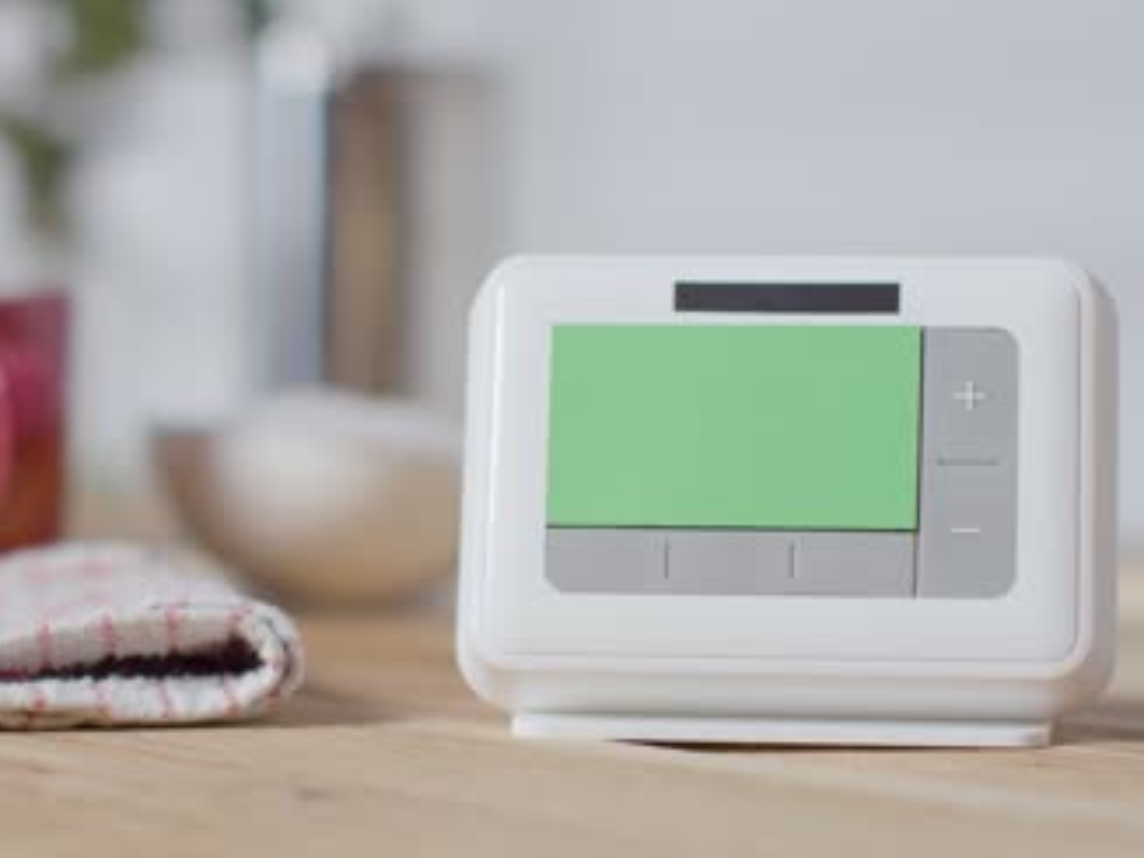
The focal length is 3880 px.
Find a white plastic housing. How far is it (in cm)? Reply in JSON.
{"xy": [795, 635], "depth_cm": 83.7}
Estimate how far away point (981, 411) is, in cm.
85.1
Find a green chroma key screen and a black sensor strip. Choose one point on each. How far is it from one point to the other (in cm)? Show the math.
Green chroma key screen: pixel (736, 429), depth ≈ 85.8 cm
Black sensor strip: pixel (788, 299), depth ≈ 86.1 cm
Difference across the image ≈ 3.1 cm
Depth difference = 86.1 − 85.8 = 0.3 cm
Distance = √(difference across the image² + depth difference²) = √(3.1² + 0.3²) = 3.1 cm
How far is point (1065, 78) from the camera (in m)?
1.554
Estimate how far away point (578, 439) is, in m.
0.857
